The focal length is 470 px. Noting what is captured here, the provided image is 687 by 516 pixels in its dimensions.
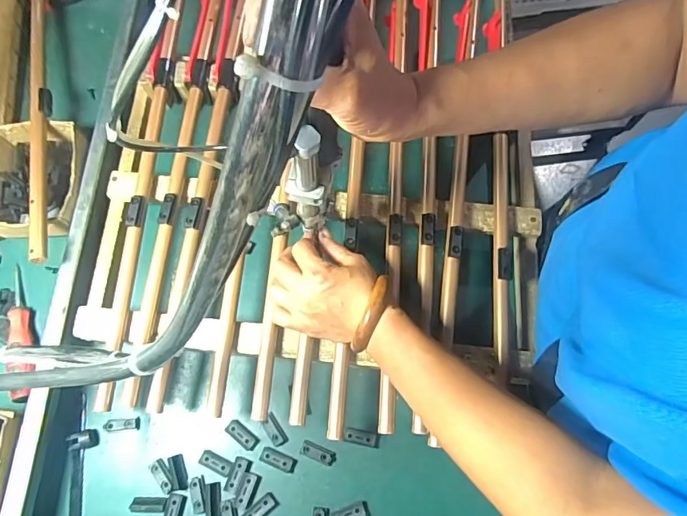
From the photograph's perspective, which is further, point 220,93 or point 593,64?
point 220,93

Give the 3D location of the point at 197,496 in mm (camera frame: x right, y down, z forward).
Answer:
(-154, 251, 490)

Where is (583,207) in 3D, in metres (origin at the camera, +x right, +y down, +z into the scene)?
(0.210, -0.044, 0.408)

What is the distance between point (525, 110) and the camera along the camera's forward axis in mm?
334

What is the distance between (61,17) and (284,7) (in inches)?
30.79

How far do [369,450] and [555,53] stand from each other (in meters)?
0.409

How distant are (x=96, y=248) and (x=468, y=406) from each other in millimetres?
441

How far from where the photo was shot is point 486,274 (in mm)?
570

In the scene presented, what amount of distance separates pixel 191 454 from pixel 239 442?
0.052 metres

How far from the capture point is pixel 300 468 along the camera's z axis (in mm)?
499

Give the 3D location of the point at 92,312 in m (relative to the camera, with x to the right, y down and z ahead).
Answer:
(-0.272, 0.060, 0.509)

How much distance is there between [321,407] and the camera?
52.1 centimetres

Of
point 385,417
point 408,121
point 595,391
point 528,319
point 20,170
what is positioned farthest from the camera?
point 20,170

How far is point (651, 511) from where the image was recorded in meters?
0.238

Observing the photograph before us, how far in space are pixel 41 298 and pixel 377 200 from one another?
416 mm

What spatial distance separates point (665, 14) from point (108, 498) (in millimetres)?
648

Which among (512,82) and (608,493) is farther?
(512,82)

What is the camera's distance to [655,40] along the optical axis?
1.043ft

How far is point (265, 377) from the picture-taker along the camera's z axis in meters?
0.474

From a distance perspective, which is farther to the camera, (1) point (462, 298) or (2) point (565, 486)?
(1) point (462, 298)

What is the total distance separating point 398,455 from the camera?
50.0 cm

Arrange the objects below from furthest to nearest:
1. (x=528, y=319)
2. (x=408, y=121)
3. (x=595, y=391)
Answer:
1. (x=528, y=319)
2. (x=408, y=121)
3. (x=595, y=391)

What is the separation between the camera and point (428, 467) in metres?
0.498
